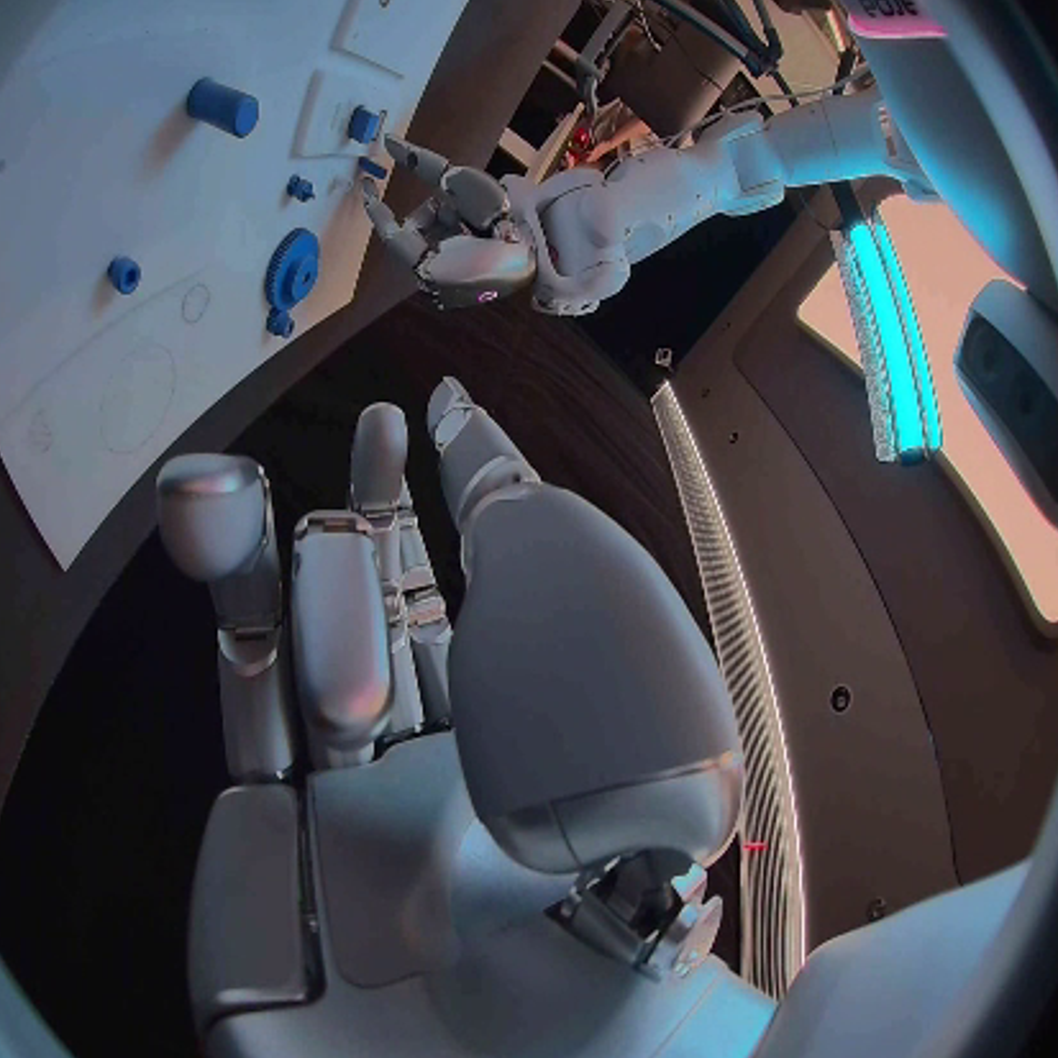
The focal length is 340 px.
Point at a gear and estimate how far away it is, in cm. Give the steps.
Pixel: (295, 267)
Opposite edges: (273, 309), (311, 233)
Size in the image = sqrt((311 - 273)^2 + (309 - 233)^2) = 85 px
True size ≈ 6.1 cm
Depth = focal length * true size / size in the image = 340 * 6.1 / 85 = 24.4 cm
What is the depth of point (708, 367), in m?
2.33
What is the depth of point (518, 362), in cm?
157.8
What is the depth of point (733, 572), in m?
1.57
